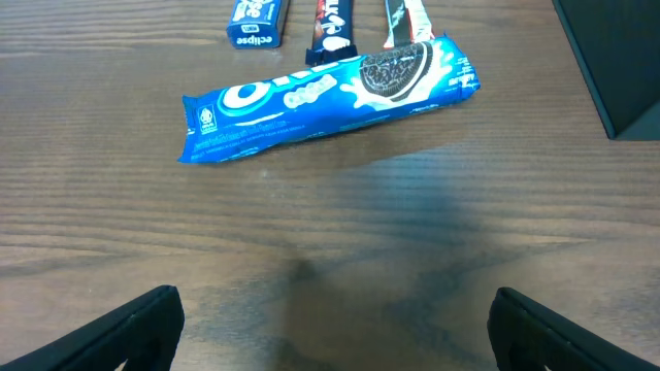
To point my fingers straight at the blue Oreo packet near (363, 91), up or down in my image? Answer in a sentence.
Go up.
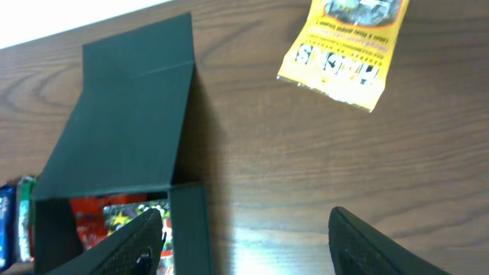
To point my fingers straight at the yellow packet, up or down in my image? Answer in a sentence.
Go up.
